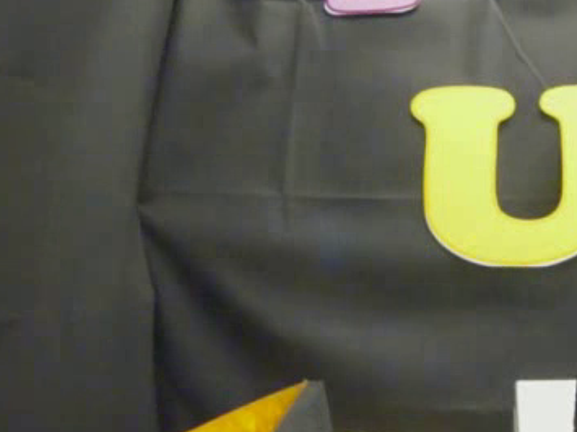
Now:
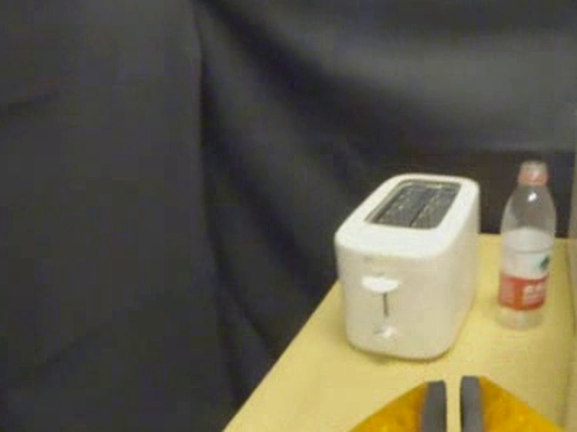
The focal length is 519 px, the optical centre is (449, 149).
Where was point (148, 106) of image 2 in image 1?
[103, 341]
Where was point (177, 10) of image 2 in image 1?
[130, 249]
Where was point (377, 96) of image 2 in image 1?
[321, 358]
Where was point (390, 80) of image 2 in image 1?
[333, 344]
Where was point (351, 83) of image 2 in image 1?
[296, 344]
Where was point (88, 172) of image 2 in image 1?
[46, 398]
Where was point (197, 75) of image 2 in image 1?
[151, 311]
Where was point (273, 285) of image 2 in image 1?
out of view
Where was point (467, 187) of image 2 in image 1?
out of view
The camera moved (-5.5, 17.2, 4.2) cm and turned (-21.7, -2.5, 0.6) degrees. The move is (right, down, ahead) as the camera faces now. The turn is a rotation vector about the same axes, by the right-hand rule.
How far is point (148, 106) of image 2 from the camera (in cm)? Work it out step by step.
Same point in image 1: (103, 341)
Lens distortion: too large to triangulate
Depth ~ 74.7 cm
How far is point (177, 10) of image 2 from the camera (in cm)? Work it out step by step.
Same point in image 1: (130, 249)
Lens distortion: too large to triangulate
Depth ~ 78.8 cm
